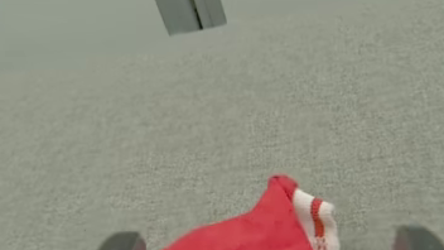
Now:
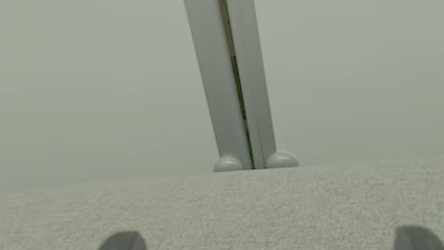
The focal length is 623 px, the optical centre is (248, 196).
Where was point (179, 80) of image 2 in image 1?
out of view
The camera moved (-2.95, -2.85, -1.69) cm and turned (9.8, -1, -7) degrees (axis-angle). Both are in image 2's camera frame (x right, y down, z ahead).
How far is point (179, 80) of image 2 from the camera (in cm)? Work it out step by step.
Match in image 1: out of view, so can't triangulate
Depth by eye ≈ 76.3 cm
